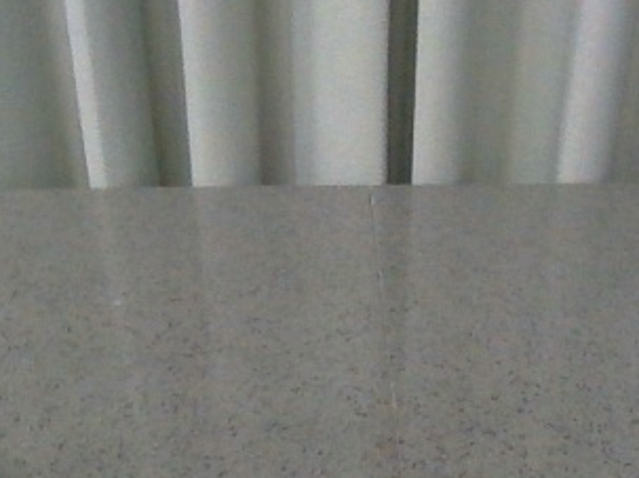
How far from the camera would you say the surface at x=127, y=177 is? Measure in centimetres.
Answer: 70.3
Camera-to-surface at x=336, y=70 range? Measure in centimetres.
Answer: 64.9
Depth reading at the surface at x=448, y=344? Measure in centimetres.
Answer: 44.6
Looking at this photo, what's the depth of the surface at x=547, y=215? Measure in centimetres.
Answer: 61.3
Work out how far the surface at x=211, y=388 is from the camera's viewpoint. Measure in centimetres.
Answer: 41.0
